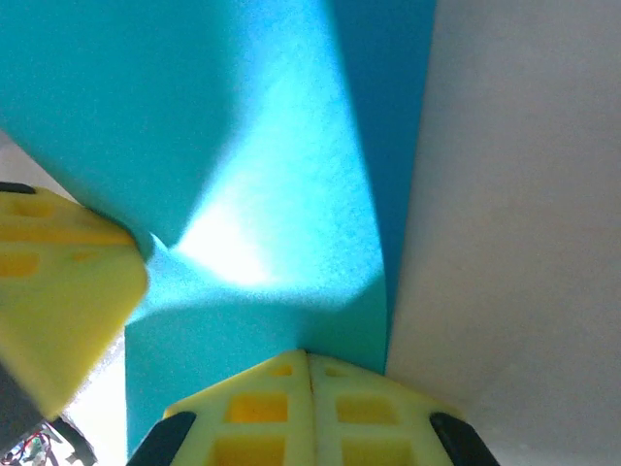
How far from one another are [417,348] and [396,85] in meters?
0.046

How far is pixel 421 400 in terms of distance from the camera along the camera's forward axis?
0.067 meters

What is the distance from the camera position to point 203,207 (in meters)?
0.087

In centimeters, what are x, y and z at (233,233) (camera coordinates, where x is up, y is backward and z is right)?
(0.0, -8.6, -1.7)

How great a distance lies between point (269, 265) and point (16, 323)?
0.170 feet

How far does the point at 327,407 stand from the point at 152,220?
0.066m

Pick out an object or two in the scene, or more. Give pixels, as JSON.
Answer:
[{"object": "paper", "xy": [243, 147]}]

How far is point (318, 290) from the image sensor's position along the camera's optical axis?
7.9 centimetres

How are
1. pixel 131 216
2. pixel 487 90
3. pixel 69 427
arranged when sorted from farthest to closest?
pixel 69 427 > pixel 131 216 > pixel 487 90

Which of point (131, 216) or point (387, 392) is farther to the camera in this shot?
point (131, 216)

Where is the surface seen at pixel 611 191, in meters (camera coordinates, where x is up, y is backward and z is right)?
(0.005, -0.043, 0.035)

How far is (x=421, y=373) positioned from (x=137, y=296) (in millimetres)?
78

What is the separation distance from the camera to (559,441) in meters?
0.063

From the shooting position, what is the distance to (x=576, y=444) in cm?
6.2

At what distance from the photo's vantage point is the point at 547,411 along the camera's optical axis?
62 millimetres

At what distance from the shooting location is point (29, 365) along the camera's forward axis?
0.080 m

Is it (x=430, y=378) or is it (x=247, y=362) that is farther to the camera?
(x=247, y=362)

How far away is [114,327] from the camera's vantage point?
9.9cm
